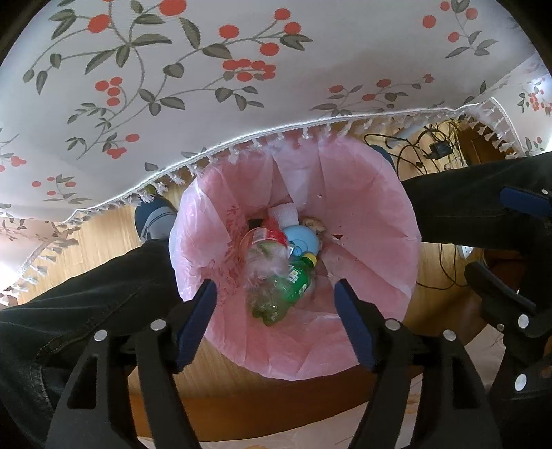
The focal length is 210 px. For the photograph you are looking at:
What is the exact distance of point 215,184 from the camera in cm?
23.0

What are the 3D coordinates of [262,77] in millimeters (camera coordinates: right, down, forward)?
(-6, -84, 96)

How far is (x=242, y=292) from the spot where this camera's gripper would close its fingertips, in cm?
20.4

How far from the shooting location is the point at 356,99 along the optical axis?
0.132 m

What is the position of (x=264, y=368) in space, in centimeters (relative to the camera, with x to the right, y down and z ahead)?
(-1.0, 16.4, 21.5)

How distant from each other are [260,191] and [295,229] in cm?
11.5

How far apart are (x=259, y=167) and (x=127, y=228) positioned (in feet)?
1.458

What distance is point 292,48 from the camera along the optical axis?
75 millimetres

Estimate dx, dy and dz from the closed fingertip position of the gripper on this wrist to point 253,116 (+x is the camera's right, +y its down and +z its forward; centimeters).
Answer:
(-1.4, -11.7, 0.9)

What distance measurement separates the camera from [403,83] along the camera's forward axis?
10.5cm

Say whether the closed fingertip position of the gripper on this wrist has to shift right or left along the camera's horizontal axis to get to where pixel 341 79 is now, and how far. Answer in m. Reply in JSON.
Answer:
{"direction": "right", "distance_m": 0.043}

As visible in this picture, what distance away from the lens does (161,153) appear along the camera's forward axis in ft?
0.484

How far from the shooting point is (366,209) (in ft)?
0.934

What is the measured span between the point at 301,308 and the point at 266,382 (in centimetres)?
30.5

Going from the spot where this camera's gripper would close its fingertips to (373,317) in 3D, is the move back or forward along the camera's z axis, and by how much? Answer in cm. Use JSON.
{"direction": "back", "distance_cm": 5.3}

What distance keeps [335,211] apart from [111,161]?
348 mm

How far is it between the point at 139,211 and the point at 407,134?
0.706 metres

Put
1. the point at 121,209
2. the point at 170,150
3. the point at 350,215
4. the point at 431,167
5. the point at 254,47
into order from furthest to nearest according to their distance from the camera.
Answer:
the point at 431,167
the point at 121,209
the point at 350,215
the point at 170,150
the point at 254,47

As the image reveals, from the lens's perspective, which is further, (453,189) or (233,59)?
(453,189)

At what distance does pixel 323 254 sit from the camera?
419 millimetres

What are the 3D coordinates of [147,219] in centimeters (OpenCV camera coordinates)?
(-29.2, -2.3, 43.4)

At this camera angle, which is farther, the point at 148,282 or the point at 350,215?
the point at 350,215

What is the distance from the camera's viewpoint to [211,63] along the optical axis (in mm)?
76

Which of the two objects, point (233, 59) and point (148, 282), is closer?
point (233, 59)

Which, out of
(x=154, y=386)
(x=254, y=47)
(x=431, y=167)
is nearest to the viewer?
(x=154, y=386)

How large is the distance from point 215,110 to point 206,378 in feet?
2.062

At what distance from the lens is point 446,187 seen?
0.781ft
